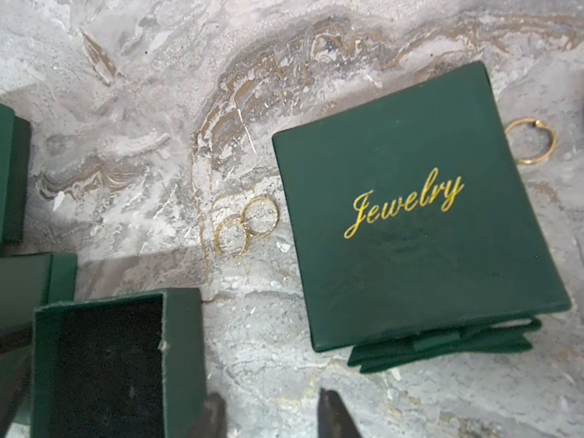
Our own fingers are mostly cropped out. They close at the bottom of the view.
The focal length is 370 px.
[request] How much must you move, and which ways, to put your fingers on the lettered box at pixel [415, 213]? Reply in plain English.
[reply] Reaching the lettered box means the fingers travel 0.051 m to the right, 0.023 m up and 0.059 m forward.
